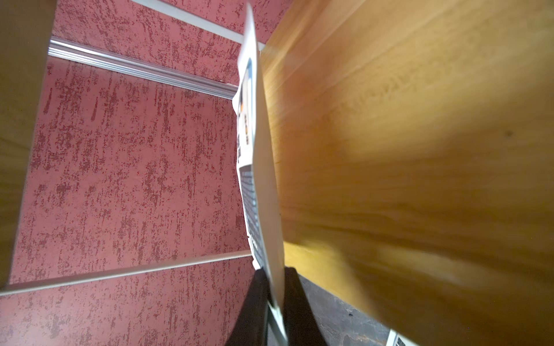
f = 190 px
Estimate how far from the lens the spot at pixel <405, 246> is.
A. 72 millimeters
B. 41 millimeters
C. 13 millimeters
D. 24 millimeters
A. 72 millimeters
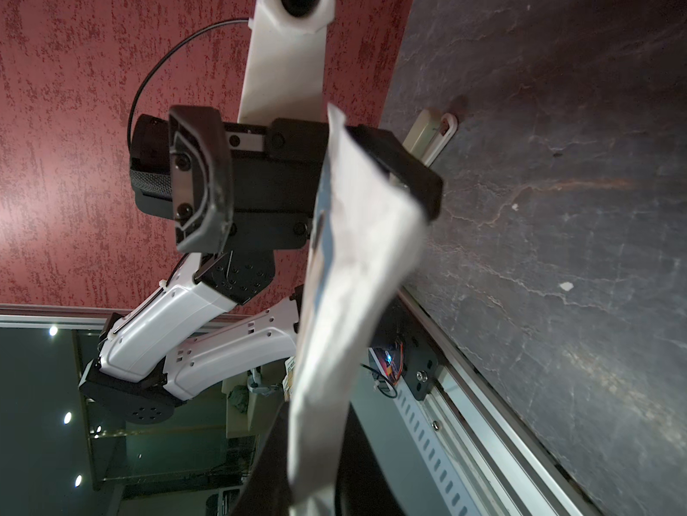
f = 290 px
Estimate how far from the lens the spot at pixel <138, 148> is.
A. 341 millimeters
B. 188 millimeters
B. 188 millimeters
